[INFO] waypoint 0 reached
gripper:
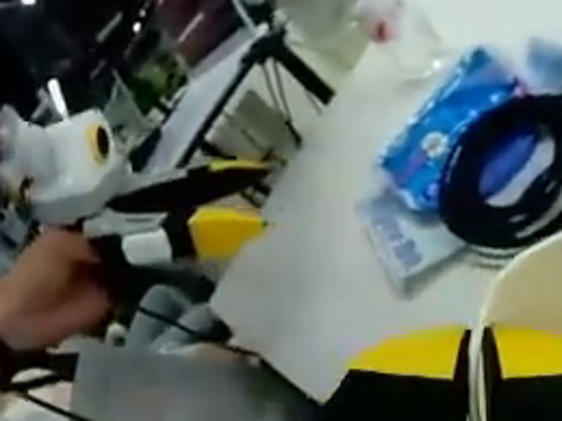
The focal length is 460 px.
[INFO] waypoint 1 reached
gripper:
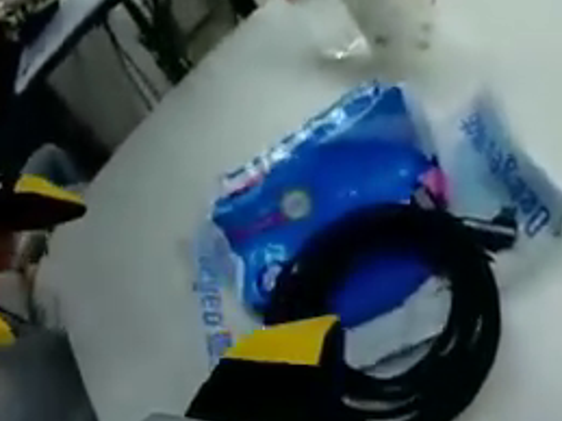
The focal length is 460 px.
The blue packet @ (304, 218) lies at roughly 0.254 metres from the camera.
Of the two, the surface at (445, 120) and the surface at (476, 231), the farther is the surface at (445, 120).
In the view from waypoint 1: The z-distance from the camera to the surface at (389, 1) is 0.253 metres.
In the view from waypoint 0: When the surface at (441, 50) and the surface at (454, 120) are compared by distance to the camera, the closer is the surface at (454, 120).
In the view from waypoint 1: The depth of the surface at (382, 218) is 0.211 metres.
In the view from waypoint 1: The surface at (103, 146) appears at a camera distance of 1.777 metres.
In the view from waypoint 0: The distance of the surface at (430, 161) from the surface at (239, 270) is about 0.326 metres.
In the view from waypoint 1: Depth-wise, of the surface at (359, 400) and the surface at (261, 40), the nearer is the surface at (359, 400).
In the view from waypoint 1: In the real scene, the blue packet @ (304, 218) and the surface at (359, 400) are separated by 0.104 metres, point to point.
